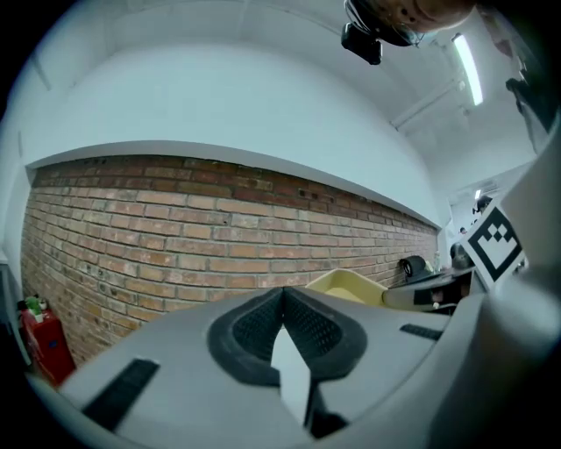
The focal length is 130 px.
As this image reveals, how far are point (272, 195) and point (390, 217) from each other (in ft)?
3.289

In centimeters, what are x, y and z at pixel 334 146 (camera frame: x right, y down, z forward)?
(27.6, -39.4, 59.6)

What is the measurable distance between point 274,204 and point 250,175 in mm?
169

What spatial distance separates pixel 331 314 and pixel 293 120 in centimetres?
71.6

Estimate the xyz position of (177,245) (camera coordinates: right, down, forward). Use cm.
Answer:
(-37.7, 8.2, 40.9)

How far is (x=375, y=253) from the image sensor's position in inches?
29.78

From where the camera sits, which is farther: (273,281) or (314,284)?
(273,281)

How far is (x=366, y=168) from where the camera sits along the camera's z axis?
671mm

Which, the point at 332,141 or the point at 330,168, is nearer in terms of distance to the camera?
the point at 330,168

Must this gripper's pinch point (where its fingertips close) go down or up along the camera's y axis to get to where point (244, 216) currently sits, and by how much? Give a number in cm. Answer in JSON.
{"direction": "up", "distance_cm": 8.3}

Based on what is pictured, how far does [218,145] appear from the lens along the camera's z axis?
1.275 feet

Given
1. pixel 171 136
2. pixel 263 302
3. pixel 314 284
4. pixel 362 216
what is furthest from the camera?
pixel 362 216

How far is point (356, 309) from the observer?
65 millimetres

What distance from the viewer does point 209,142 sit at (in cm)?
37.8

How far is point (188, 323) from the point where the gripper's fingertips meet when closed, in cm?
8.1

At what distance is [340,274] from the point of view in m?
0.211

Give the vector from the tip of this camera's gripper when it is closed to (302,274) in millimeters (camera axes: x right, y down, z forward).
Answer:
(90, 173, 445)

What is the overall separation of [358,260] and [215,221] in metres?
0.762

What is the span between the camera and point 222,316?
0.201 feet

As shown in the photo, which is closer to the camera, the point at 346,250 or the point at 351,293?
the point at 351,293

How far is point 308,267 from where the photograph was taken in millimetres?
569

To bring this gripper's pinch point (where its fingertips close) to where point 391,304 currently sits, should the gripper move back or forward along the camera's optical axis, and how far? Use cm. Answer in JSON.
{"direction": "forward", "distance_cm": 2.1}

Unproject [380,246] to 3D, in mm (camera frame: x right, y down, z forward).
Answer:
(700, 163, 789)

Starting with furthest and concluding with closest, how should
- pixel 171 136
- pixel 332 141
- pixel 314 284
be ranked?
pixel 332 141, pixel 171 136, pixel 314 284

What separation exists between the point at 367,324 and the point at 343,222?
0.716m

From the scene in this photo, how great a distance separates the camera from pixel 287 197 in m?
0.599

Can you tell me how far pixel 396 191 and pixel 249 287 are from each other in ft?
3.758
